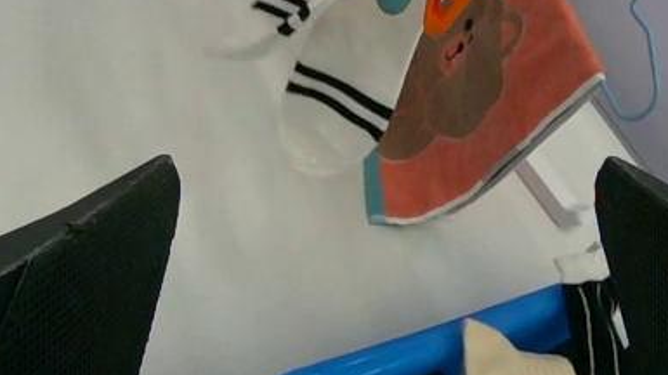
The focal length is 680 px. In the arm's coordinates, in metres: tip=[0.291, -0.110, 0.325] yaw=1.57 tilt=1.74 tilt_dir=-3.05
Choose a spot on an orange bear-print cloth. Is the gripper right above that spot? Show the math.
Orange bear-print cloth: at (478, 89)
Spot straight below the gripper: below the image
Error right in the image ≈ 0.178 m
Error up in the image ≈ 0.335 m
Image right, in the arm's axes = (cos(yaw), sin(yaw)) = (cos(1.57), sin(1.57)) = (0.001, 1.000)
Image up, in the arm's axes = (-sin(yaw), cos(yaw)) = (-1.000, 0.001)
Move = error right · image right + error up · image up = 0.178 · (0.001, 1.000) + 0.335 · (-1.000, 0.001) = (-0.335, 0.178) m
New position = tip + move = (0.291, -0.110) + (-0.335, 0.178) = (-0.044, 0.068) m
Distance to move = √((-0.335)² + 0.178²) = 0.379 m
Lined up (within 0.02 m)? 0.379 ≥ 0.02, so no
